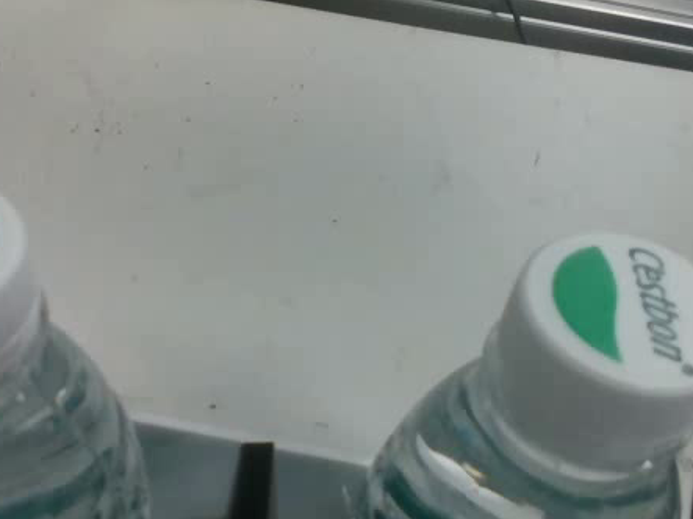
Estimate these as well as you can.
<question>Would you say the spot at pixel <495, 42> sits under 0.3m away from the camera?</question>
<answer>no</answer>
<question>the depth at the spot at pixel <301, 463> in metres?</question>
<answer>0.234</answer>
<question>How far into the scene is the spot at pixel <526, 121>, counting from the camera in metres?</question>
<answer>0.472</answer>
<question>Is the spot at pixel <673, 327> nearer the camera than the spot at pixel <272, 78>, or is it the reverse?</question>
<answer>spot at pixel <673, 327></answer>
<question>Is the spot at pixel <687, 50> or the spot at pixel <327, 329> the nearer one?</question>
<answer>spot at pixel <327, 329></answer>
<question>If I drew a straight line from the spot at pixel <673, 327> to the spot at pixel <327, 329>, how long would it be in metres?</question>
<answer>0.236</answer>
